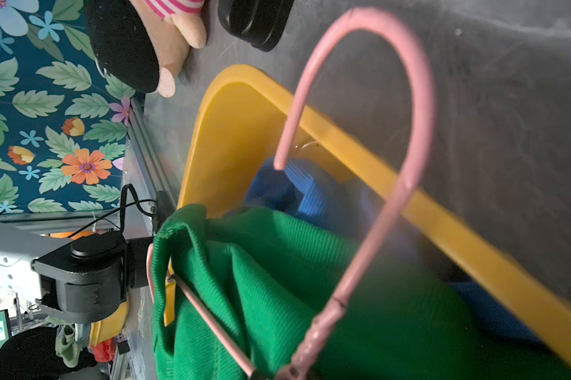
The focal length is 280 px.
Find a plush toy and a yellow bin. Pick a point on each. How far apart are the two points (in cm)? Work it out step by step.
Plush toy: at (146, 25), depth ≈ 29.2 cm
Yellow bin: at (221, 186), depth ≈ 22.0 cm
Difference across the image ≈ 19.1 cm
Depth difference = 29.2 - 22.0 = 7.2 cm
Total distance = sqrt(difference across the image^2 + depth difference^2) = sqrt(19.1^2 + 7.2^2) = 20.4 cm
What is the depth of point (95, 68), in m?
0.494
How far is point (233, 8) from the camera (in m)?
0.204
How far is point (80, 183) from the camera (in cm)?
63.2
